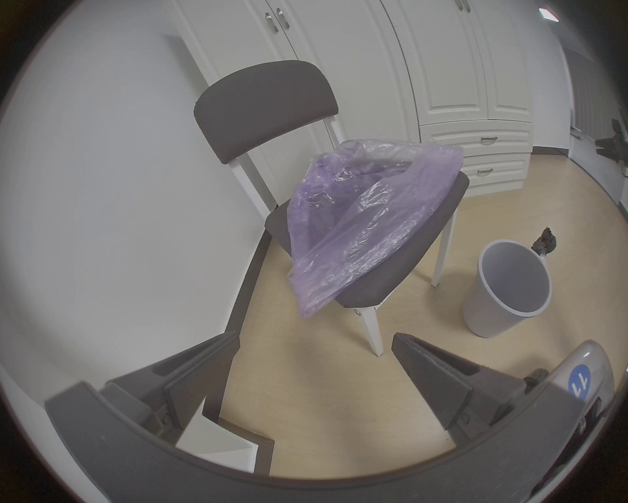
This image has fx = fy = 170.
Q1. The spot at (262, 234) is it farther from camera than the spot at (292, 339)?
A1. Yes

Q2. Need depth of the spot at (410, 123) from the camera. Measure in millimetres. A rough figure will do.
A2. 556 mm

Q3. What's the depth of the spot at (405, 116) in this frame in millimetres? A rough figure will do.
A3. 539 mm

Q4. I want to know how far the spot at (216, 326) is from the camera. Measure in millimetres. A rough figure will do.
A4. 636 mm

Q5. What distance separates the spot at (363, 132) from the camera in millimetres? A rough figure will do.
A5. 626 mm

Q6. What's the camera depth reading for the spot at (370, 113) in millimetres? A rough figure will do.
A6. 560 mm

